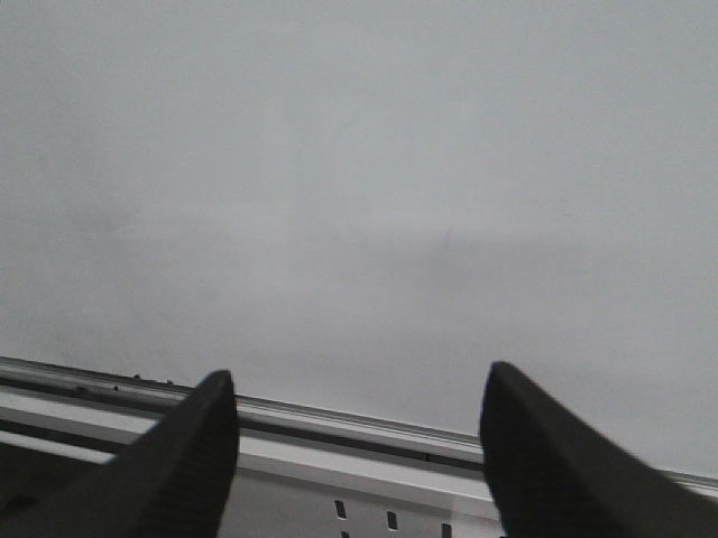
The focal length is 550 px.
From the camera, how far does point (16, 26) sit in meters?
0.253

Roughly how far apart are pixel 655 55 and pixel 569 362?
0.487ft

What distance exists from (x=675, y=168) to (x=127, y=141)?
0.801ft

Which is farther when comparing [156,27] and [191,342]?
[191,342]

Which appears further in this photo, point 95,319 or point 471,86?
point 95,319

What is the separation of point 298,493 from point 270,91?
12.16 inches

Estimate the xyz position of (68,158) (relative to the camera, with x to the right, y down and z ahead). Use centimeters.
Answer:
(-15.3, -5.1, 28.8)

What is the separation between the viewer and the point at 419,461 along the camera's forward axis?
0.363 meters

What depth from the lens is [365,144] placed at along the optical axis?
239mm

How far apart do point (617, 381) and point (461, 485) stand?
13.1 centimetres

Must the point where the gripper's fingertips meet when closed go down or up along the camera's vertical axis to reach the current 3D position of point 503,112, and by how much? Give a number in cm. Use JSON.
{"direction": "up", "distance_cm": 8.9}

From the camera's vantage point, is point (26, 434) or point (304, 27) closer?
point (304, 27)

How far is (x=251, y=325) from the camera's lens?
1.053 feet

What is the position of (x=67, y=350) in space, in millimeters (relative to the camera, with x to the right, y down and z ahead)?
(-203, 64, 382)

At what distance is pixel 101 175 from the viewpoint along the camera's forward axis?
28.8 centimetres

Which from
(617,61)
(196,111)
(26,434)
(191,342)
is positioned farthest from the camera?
(26,434)

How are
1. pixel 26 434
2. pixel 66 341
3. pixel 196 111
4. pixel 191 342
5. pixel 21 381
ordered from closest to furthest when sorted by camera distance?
pixel 196 111 → pixel 191 342 → pixel 66 341 → pixel 21 381 → pixel 26 434

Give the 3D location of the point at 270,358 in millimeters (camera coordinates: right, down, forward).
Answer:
(-56, 61, 333)

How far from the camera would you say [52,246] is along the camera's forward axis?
0.327 meters

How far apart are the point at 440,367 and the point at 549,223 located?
10.5 cm

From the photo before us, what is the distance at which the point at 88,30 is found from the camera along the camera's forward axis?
245 millimetres

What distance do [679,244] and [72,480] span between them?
0.538 m

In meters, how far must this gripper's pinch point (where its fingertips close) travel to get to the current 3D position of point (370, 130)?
0.146

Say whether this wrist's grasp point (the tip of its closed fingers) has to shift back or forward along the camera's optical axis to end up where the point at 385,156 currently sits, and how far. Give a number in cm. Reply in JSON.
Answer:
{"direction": "forward", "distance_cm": 12.3}

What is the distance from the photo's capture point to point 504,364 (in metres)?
0.113

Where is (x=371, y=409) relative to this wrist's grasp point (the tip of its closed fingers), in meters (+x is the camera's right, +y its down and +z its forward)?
(0.005, 0.061, 0.218)

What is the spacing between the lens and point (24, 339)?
38.9 cm
